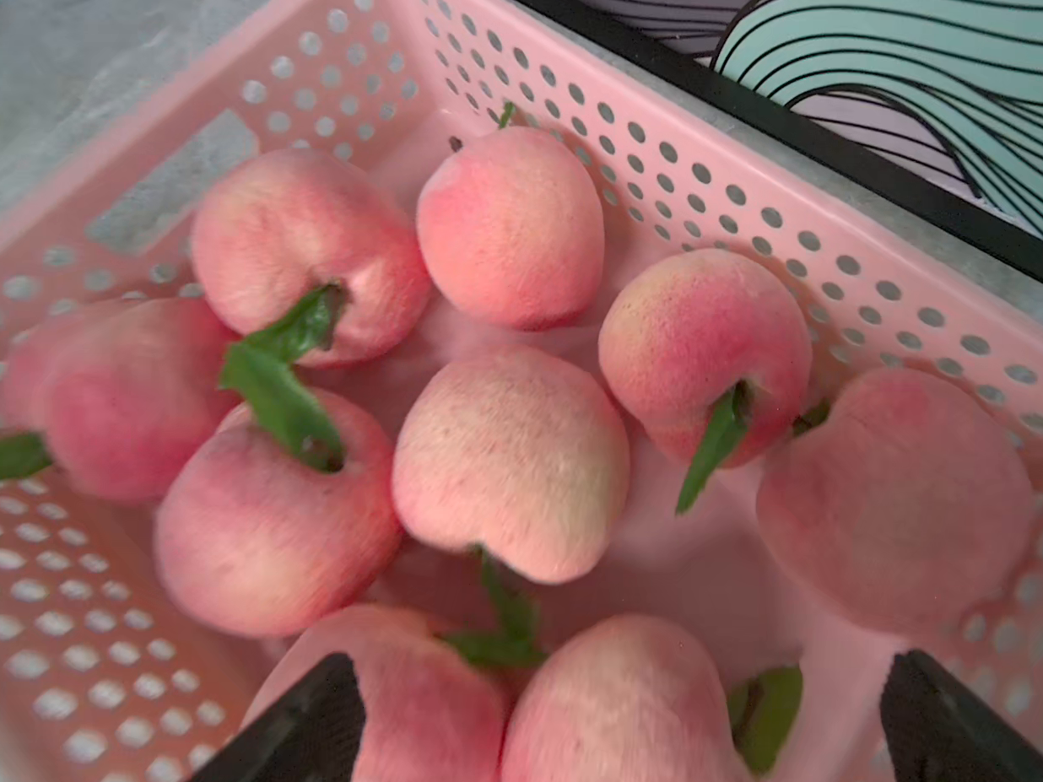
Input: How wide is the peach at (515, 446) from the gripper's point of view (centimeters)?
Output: About 7.4 centimeters.
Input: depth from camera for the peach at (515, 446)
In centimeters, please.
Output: About 17.3 centimeters.
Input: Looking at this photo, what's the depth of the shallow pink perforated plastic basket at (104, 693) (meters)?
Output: About 0.165 meters.
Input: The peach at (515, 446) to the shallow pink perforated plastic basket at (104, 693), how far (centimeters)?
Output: About 13.6 centimeters.
